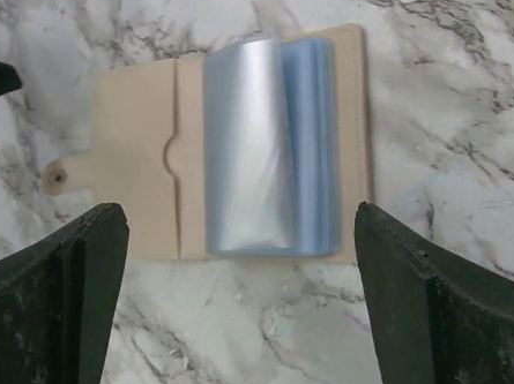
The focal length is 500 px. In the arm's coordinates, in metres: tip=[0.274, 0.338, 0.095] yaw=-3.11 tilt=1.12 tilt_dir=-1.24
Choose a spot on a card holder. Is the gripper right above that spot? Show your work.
Card holder: pixel (142, 168)
Going straight down, the gripper lands at: (343, 220)
Error right in the picture ≈ -0.120 m
Error up in the picture ≈ 0.032 m
Picture right, in the arm's axes = (cos(yaw), sin(yaw)) = (cos(-3.11), sin(-3.11)) = (-1.000, -0.032)
Picture up, in the arm's axes = (-sin(yaw), cos(yaw)) = (0.032, -1.000)
Move = error right × picture right + error up × picture up = -0.120 × (-1.000, -0.032) + 0.032 × (0.032, -1.000) = (0.121, -0.028) m
Goal = tip + move = (0.274, 0.338) + (0.121, -0.028) = (0.395, 0.310) m
Distance to move = √(0.121² + (-0.028)²) = 0.124 m
Lined up (within 0.02 m)? 0.124 ≥ 0.02, so no
